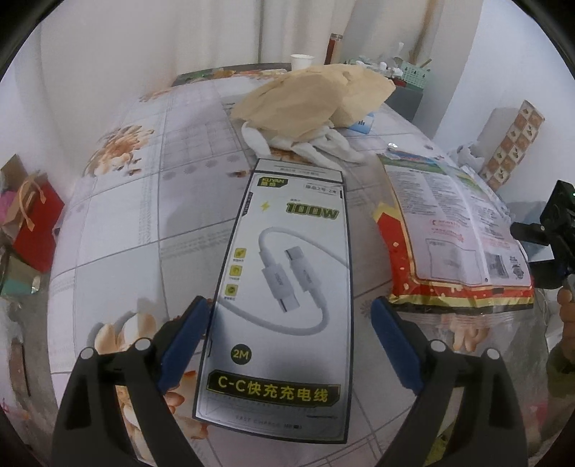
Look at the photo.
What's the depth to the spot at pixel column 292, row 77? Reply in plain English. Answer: The spot at pixel column 292, row 77 lies at roughly 0.267m from the camera.
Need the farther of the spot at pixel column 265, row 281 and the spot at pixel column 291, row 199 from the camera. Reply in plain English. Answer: Depth comparison of the spot at pixel column 265, row 281 and the spot at pixel column 291, row 199: the farther is the spot at pixel column 291, row 199.
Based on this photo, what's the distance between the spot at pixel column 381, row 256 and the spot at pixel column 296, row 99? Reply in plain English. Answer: The 3D distance between the spot at pixel column 381, row 256 and the spot at pixel column 296, row 99 comes to 0.213m.
